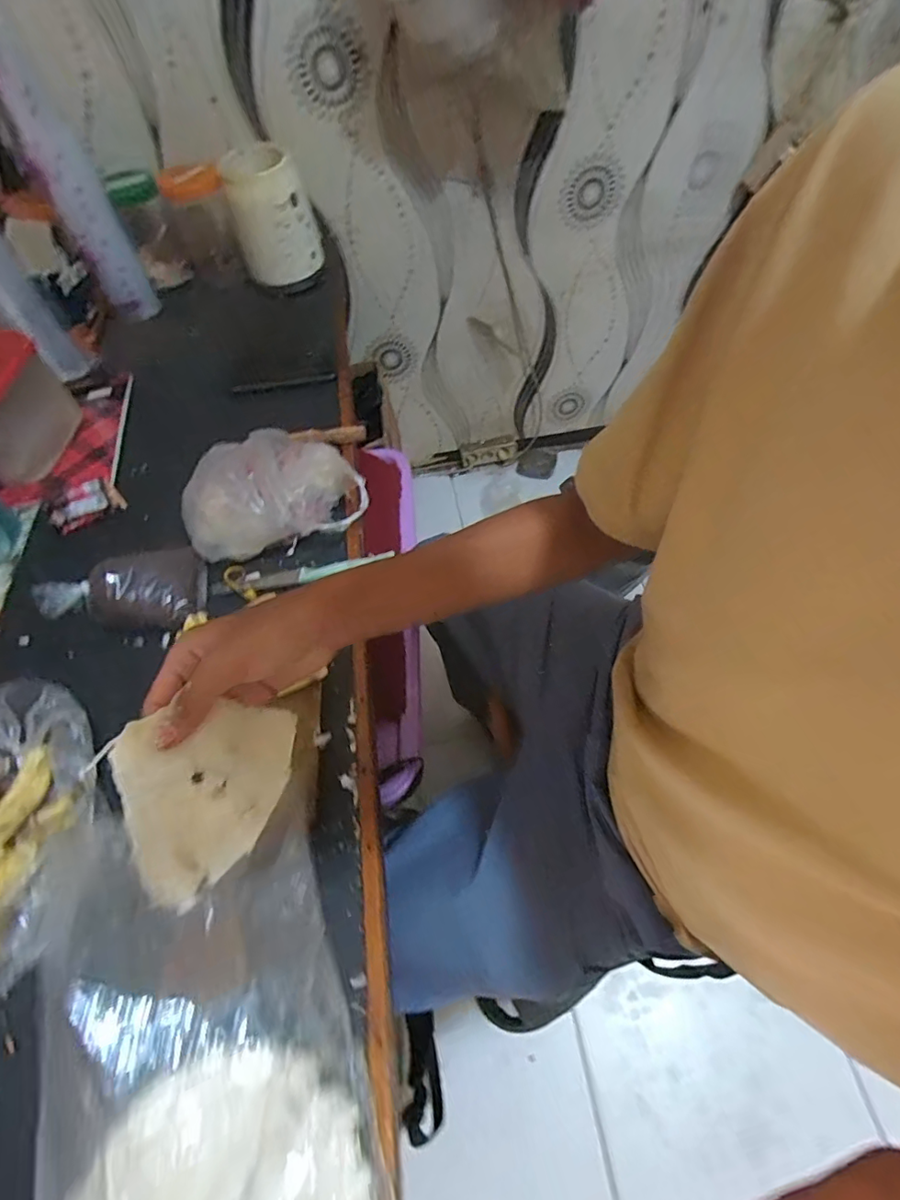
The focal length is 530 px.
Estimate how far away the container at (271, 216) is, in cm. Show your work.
Edge pixels: (251, 146), (297, 287)
Actual size ≈ 24.2 cm
Size in pixels = √((297 − 251)² + (287 − 146)²) = 148 px
Depth = focal length × actual size / size in pixels = 530 × 24.2 / 148 = 86.7 cm
